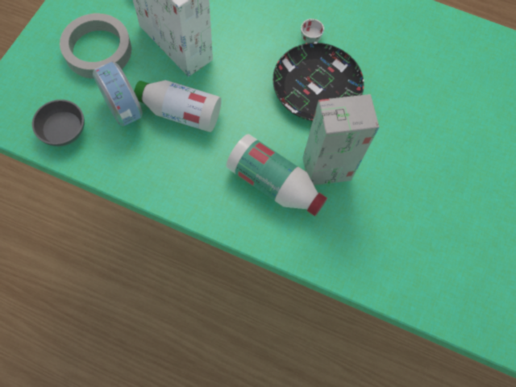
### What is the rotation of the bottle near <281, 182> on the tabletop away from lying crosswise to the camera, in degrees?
36

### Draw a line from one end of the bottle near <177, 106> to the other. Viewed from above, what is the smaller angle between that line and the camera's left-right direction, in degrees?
18

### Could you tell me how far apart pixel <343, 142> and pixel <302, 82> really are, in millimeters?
210

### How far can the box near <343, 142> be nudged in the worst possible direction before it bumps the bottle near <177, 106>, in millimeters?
136

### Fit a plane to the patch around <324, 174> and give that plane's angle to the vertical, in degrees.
0

